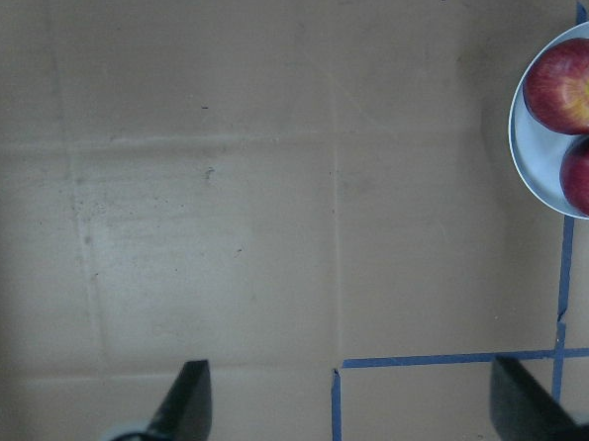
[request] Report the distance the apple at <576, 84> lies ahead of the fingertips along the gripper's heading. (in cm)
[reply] 21.9
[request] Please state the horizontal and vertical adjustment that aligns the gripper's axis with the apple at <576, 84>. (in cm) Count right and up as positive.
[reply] 19.4, 13.2
